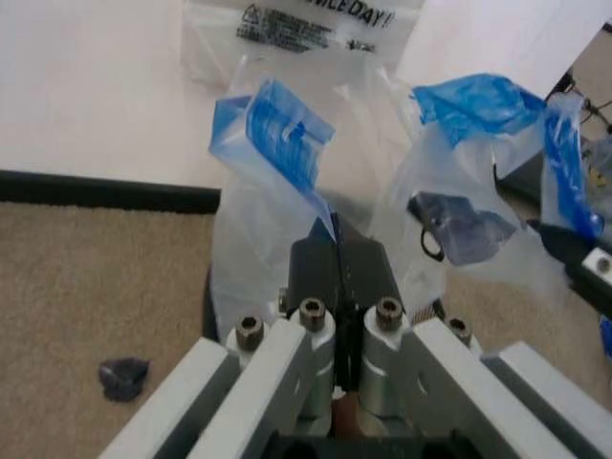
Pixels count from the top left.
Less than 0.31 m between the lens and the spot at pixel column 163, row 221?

no

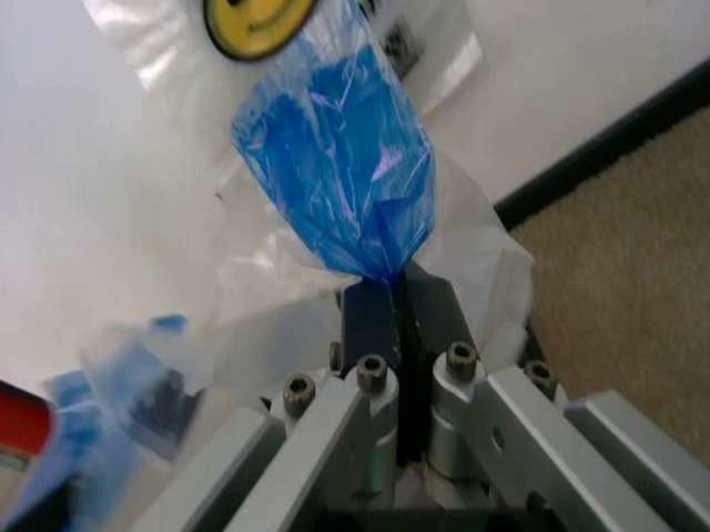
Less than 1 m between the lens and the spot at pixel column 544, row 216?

yes

